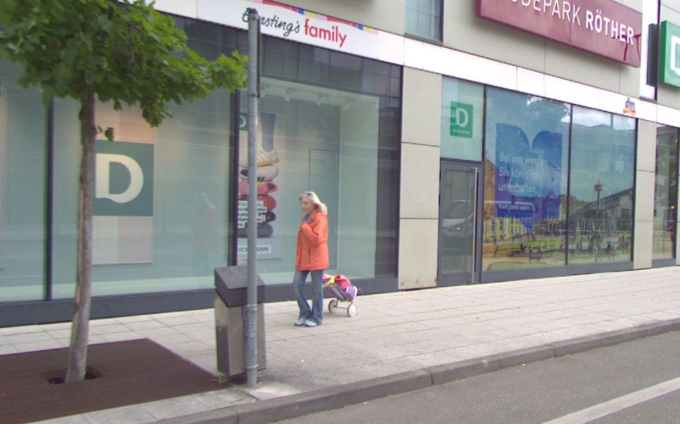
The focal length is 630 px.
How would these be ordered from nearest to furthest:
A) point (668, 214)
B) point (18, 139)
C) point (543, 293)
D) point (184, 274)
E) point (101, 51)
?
point (101, 51), point (18, 139), point (184, 274), point (543, 293), point (668, 214)

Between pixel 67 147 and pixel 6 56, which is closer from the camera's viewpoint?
pixel 6 56

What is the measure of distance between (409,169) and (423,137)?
0.62 metres

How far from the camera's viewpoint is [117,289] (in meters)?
8.28

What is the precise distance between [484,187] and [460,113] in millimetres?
1443

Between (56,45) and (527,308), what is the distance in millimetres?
6976

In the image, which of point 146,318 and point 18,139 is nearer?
point 146,318

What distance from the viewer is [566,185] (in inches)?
529

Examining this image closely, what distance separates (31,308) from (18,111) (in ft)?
8.40

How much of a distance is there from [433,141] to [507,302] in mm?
3014

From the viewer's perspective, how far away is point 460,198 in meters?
11.4

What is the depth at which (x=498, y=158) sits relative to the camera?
476 inches

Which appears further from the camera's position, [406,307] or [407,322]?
[406,307]

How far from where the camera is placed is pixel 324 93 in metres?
10.2

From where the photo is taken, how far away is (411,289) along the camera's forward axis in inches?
418

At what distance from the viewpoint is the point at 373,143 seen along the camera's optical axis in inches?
419

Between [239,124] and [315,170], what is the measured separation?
160cm

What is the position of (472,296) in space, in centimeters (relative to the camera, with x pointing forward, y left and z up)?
(996, -214, -131)

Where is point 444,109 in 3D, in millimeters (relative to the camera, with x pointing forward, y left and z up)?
(11155, -1864, 1754)

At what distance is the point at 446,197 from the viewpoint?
11.1 metres

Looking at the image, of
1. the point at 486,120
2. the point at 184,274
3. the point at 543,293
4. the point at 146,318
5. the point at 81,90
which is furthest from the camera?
the point at 486,120

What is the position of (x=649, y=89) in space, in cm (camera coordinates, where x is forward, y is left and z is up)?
(1599, -806, 307)

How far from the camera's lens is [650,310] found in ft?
31.2
